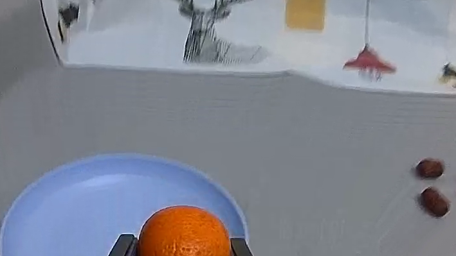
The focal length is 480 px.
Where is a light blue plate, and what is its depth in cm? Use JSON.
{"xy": [67, 219], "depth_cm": 41.2}
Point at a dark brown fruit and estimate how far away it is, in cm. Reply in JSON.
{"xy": [432, 202], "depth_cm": 43.2}
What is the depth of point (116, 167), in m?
0.455
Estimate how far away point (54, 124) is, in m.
0.545
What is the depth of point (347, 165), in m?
0.497
